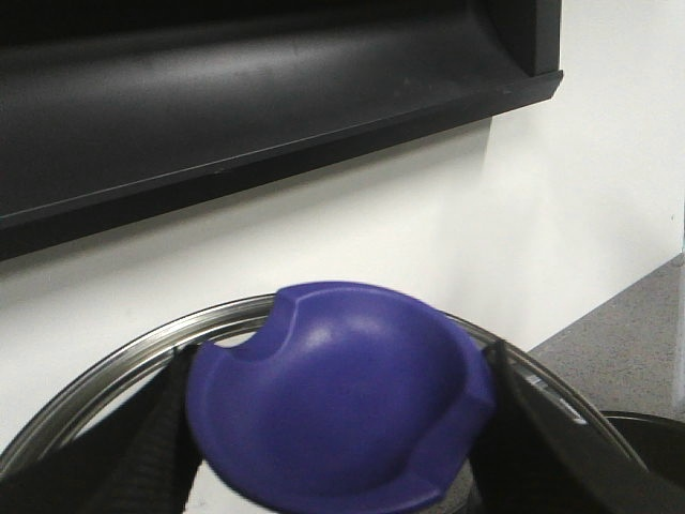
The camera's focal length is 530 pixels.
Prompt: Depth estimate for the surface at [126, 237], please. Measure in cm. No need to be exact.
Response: Roughly 34 cm

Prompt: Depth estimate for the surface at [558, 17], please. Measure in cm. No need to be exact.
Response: Roughly 43 cm

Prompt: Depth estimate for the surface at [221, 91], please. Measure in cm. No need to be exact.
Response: Roughly 32 cm

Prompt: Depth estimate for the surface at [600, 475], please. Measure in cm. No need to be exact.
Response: Roughly 7 cm

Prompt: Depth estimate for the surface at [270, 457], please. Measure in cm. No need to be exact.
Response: Roughly 10 cm

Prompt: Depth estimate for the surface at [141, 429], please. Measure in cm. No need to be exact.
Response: Roughly 8 cm

